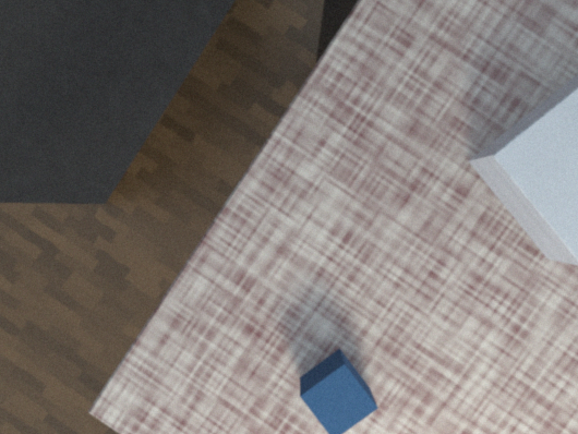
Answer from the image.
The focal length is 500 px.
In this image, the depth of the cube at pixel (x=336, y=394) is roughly 0.338 m.
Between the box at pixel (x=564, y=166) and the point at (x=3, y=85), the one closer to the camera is the box at pixel (x=564, y=166).
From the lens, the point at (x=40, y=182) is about 0.786 m away.
